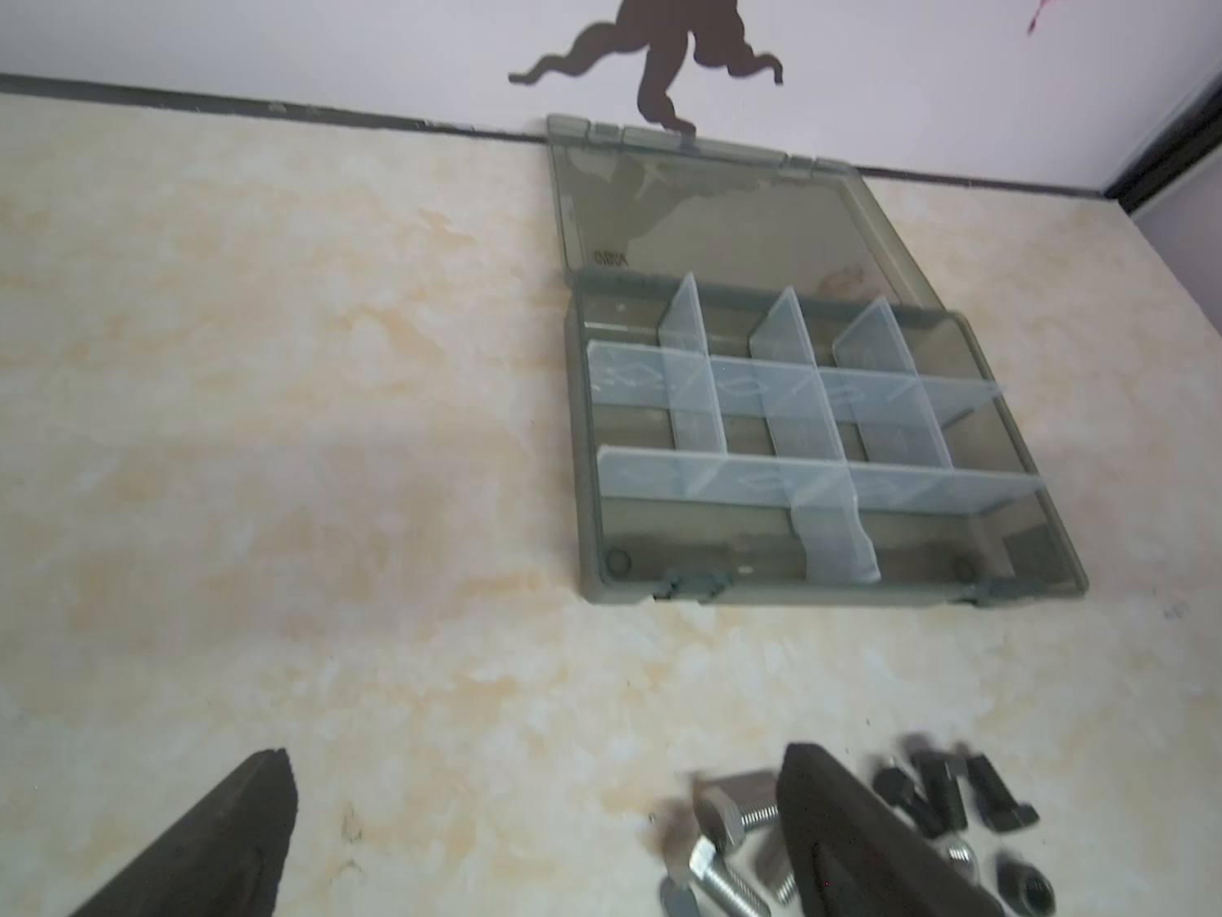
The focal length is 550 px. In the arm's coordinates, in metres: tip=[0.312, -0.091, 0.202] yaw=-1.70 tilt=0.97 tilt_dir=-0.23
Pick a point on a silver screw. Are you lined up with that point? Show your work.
Silver screw: at (694, 862)
Spot straight below the gripper: (463, 790)
Error right in the image ≈ 0.106 m
Error up in the image ≈ -0.028 m
Image right, in the arm's axes = (cos(yaw), sin(yaw)) = (cos(-1.70), sin(-1.70)) = (-0.129, -0.992)
Image up, in the arm's axes = (-sin(yaw), cos(yaw)) = (0.992, -0.129)
Move = error right · image right + error up · image up = 0.106 · (-0.129, -0.992) + (-0.028) · (0.992, -0.129) = (-0.041, -0.102) m
Target = tip + move = (0.312, -0.091) + (-0.041, -0.102) = (0.271, -0.193) m
Length of the move = √((-0.041)² + (-0.102)²) = 0.110 m
Lined up (within 0.02 m)? 0.110 ≥ 0.02, so no
